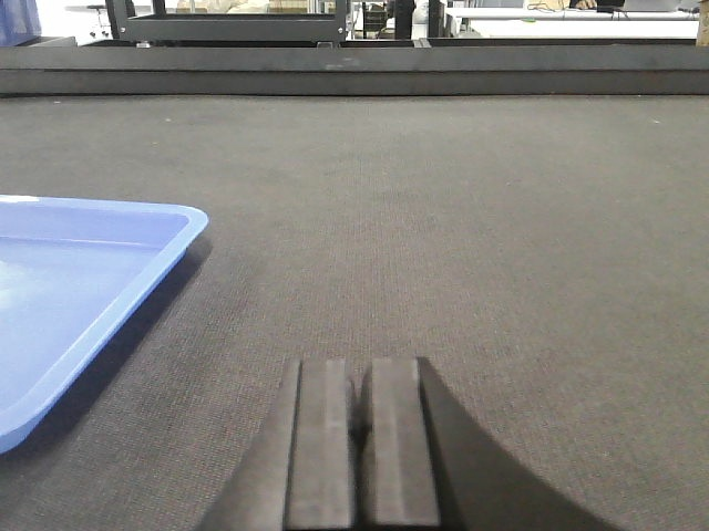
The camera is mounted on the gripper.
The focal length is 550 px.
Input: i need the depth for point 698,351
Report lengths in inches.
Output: Approx. 12.8 in
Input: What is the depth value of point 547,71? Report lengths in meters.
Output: Approx. 0.903 m
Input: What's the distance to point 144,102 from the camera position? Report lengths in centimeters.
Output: Approx. 93.3 cm
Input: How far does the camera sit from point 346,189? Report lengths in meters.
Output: Approx. 0.578 m
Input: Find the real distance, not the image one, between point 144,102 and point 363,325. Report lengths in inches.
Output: Approx. 29.2 in
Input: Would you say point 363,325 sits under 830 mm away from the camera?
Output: Yes
